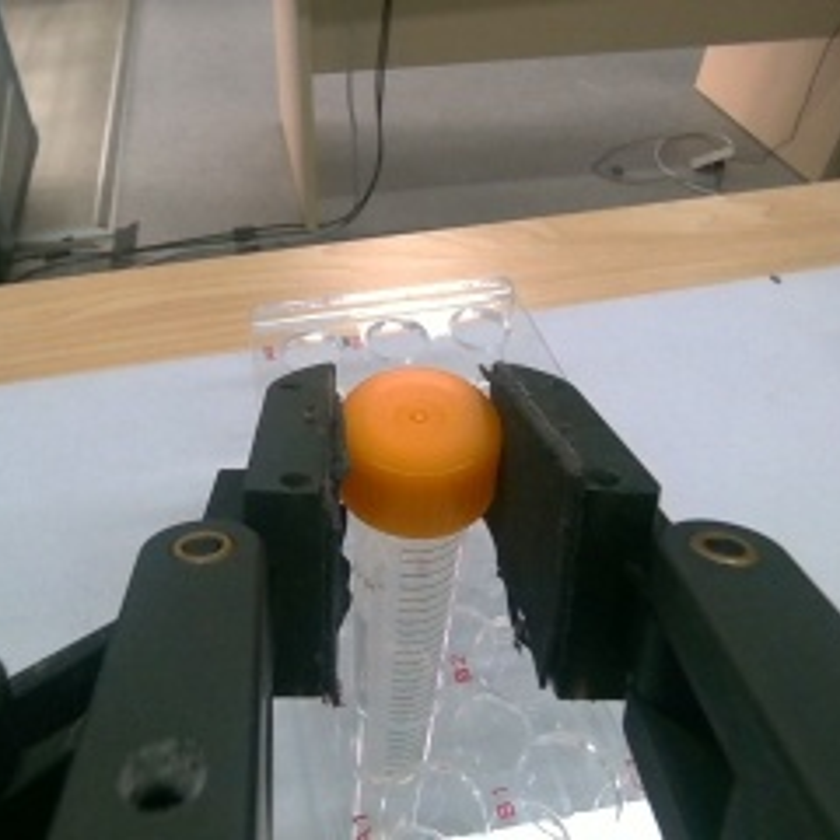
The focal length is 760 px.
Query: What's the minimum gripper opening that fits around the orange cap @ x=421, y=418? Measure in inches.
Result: 0.7 inches
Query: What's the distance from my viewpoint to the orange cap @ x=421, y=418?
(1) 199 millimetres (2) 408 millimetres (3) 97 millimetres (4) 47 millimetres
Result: (3) 97 millimetres
